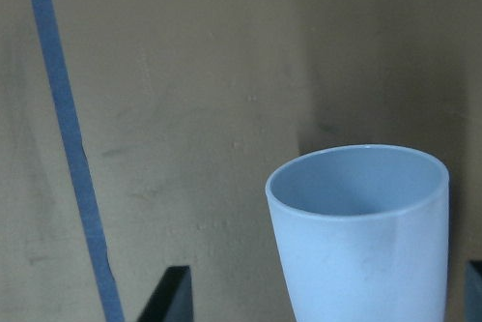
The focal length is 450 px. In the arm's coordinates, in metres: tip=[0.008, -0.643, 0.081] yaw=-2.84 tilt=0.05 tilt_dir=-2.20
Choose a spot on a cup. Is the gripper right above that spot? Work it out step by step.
Cup: pixel (362, 246)
Spot straight below the gripper: (321, 260)
Offset right in the picture: about 0.015 m
Offset up in the picture: about 0.007 m
Picture right, in the arm's axes = (cos(yaw), sin(yaw)) = (cos(-2.84), sin(-2.84)) = (-0.955, -0.297)
Picture up, in the arm's axes = (-sin(yaw), cos(yaw)) = (0.297, -0.955)
Move = offset right * picture right + offset up * picture up = 0.015 * (-0.955, -0.297) + 0.007 * (0.297, -0.955) = (-0.012, -0.011) m
Goal = tip + move = (0.008, -0.643) + (-0.012, -0.011) = (-0.004, -0.654) m
Distance to move = sqrt((-0.012)^2 + (-0.011)^2) = 0.016 m
Lined up (within 0.02 m)? 0.016 < 0.02, so yes
